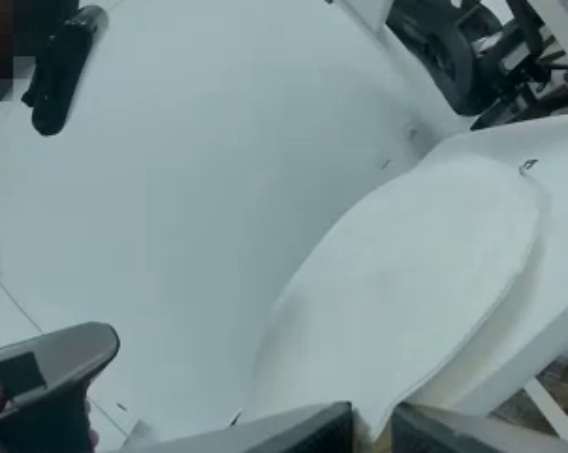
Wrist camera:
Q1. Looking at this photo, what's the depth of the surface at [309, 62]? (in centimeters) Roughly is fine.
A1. Around 144 centimeters.

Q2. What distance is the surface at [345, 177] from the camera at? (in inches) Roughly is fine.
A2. Around 55 inches.

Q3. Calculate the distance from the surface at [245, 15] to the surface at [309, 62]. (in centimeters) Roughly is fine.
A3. Around 44 centimeters.

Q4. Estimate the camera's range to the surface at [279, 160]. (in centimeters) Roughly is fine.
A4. Around 137 centimeters.

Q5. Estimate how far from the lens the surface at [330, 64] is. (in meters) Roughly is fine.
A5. Around 1.45 meters.

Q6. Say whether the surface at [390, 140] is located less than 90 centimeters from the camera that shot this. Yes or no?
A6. No.

